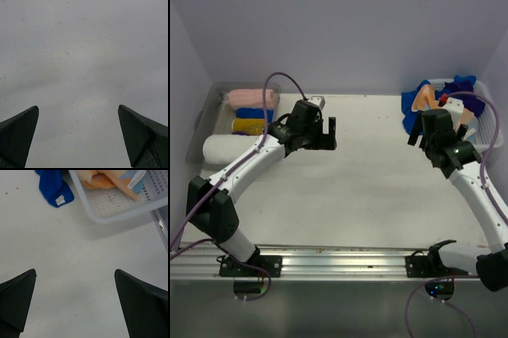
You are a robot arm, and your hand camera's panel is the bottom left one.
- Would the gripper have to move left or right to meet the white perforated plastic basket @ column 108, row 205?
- right
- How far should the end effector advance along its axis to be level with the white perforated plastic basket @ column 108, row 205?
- 28.8cm
